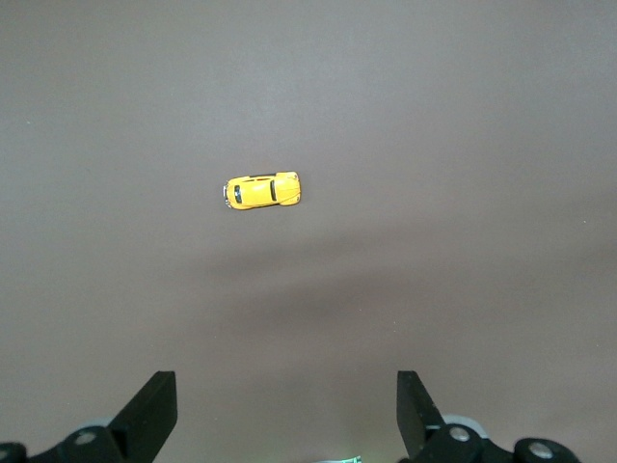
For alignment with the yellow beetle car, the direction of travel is left.
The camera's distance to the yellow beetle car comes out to 0.528 m.
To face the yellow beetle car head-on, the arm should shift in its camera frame up.
